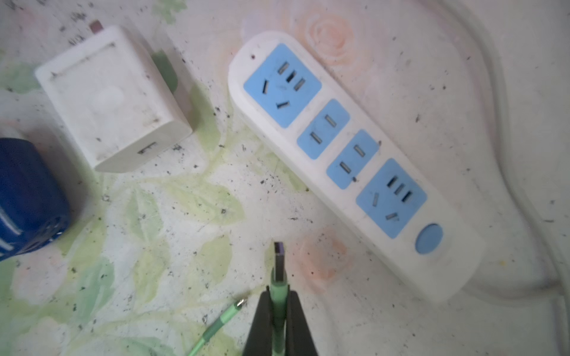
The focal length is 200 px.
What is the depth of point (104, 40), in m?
0.111
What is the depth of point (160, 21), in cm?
14.2
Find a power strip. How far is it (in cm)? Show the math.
Position in the image: (348, 154)
Endpoints: (240, 49), (464, 284)
Size in pixels = sqrt((464 - 240)^2 + (284 - 49)^2) = 325 px
True size: about 19.5 cm
Depth = focal length * true size / size in pixels = 200 * 19.5 / 325 = 12.0 cm
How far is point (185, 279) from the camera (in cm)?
14.3
